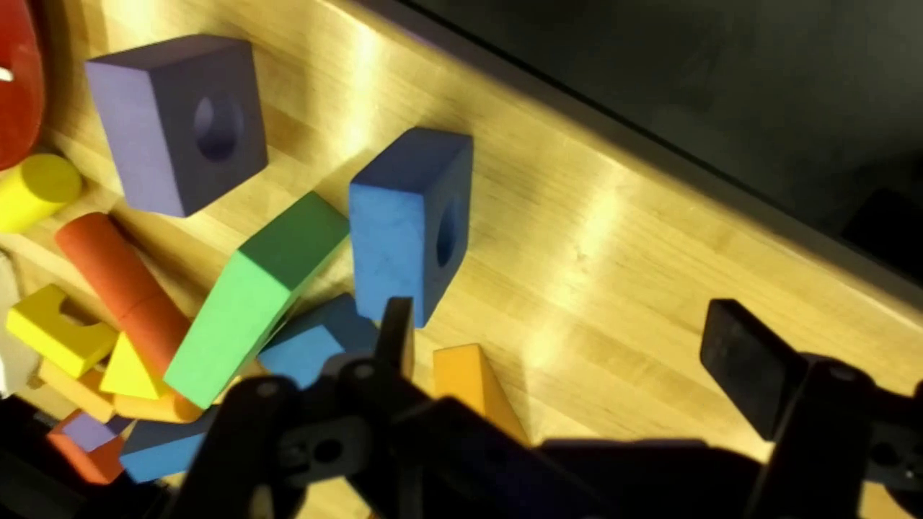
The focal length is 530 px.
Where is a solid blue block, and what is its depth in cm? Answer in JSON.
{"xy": [161, 445], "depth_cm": 45.4}
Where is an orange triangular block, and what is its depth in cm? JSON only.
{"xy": [463, 372], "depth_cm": 35.7}
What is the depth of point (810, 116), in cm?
112.6
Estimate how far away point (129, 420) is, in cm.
51.4
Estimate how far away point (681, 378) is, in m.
0.323
